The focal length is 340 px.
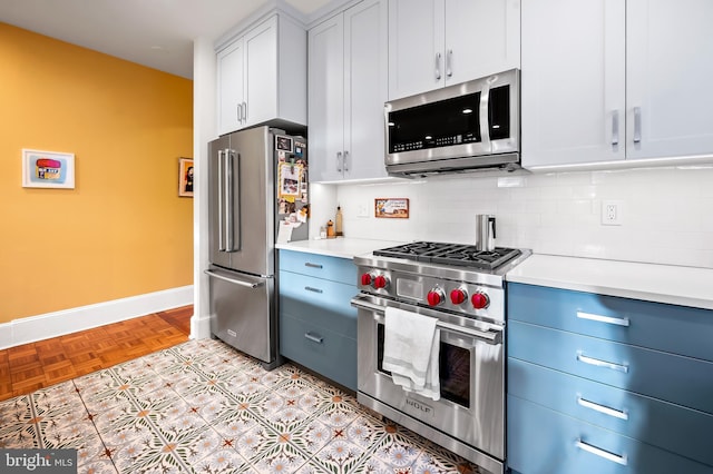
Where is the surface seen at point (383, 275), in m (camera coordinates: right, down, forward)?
(0.14, 0.20, 1.76)

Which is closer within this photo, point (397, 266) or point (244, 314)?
point (397, 266)

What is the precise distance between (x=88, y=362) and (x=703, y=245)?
4001 mm

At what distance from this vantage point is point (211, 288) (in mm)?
3062

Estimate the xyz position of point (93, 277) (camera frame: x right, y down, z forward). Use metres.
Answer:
(-2.69, 0.42, 3.43)

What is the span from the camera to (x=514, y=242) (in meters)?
2.04

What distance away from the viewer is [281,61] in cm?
251

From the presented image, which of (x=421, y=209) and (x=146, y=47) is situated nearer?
(x=421, y=209)

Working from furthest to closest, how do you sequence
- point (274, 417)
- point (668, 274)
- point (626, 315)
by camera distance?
1. point (274, 417)
2. point (668, 274)
3. point (626, 315)

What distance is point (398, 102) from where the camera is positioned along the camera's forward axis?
82.0 inches

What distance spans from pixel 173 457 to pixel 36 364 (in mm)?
1902

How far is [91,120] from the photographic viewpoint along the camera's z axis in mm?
3348

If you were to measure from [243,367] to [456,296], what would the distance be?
6.09ft

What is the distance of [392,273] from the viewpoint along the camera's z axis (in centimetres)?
173

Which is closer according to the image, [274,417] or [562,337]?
[562,337]

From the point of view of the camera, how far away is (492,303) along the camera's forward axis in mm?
1429

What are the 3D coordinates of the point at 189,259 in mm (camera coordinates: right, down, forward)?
(-2087, 286, 4199)

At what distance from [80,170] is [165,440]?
2861 millimetres

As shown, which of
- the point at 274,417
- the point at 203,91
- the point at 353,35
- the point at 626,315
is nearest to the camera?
the point at 626,315

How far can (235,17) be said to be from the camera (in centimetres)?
272

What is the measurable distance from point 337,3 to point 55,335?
3845 mm

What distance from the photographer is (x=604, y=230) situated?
1742mm

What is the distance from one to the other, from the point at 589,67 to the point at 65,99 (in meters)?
4.19
